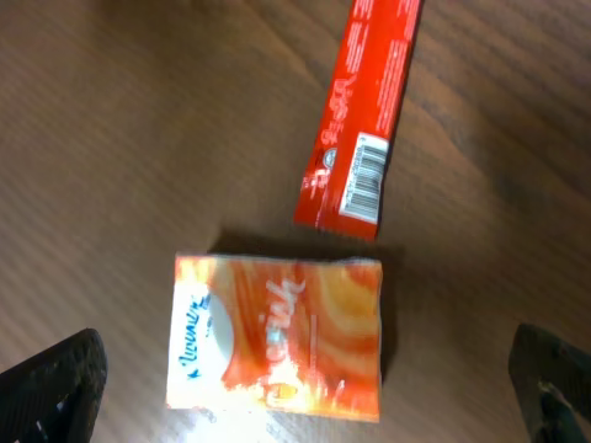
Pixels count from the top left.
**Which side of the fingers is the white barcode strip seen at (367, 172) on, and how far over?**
About 1.0 inches right.

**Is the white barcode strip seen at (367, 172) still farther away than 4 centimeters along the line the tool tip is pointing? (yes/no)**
Yes.

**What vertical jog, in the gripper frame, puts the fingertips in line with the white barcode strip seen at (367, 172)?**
Move 0.9 inches up.

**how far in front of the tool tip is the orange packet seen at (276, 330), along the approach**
Around 1.3 inches forward.

